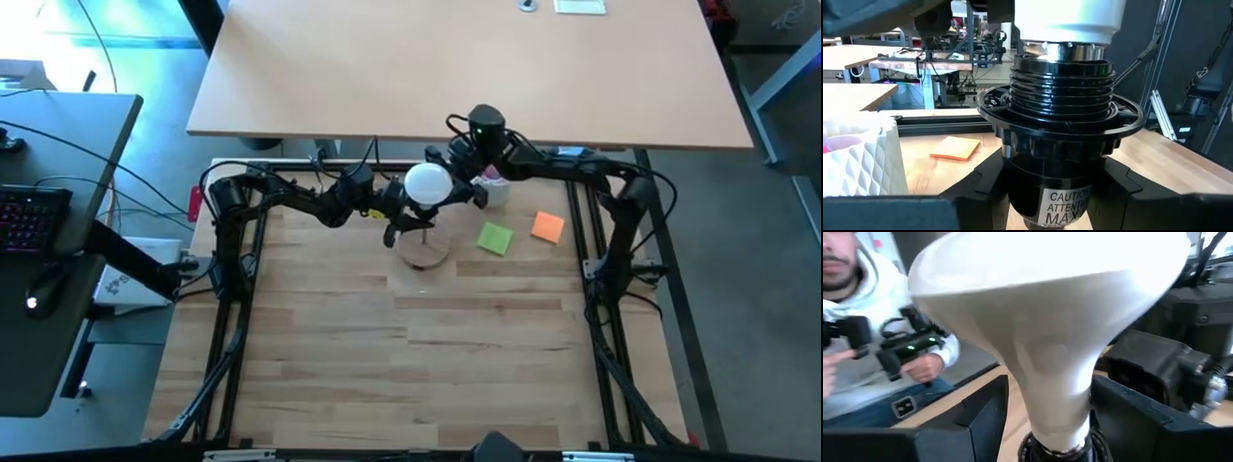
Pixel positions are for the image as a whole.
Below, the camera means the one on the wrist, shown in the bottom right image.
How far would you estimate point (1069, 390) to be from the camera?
0.300ft

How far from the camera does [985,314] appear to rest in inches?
2.47

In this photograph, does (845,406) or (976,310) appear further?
(845,406)

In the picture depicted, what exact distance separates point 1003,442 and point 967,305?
400 mm

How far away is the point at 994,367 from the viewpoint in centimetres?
72.1

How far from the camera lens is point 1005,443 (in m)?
0.403

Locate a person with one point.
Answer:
[883,286]

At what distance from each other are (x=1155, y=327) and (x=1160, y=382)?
74 mm

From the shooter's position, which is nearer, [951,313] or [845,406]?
[951,313]

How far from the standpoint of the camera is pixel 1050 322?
0.064 meters

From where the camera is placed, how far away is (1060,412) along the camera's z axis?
0.101 m

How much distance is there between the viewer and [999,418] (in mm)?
87

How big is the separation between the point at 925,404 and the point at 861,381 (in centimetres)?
25.2

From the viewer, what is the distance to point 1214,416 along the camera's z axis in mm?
393

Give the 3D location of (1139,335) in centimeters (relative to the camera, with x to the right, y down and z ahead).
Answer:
(8.5, -1.0, 16.2)

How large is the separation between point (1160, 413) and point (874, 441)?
73 millimetres

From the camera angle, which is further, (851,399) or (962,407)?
(851,399)

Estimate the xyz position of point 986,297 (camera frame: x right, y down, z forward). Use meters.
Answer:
(-0.013, -0.014, 0.059)
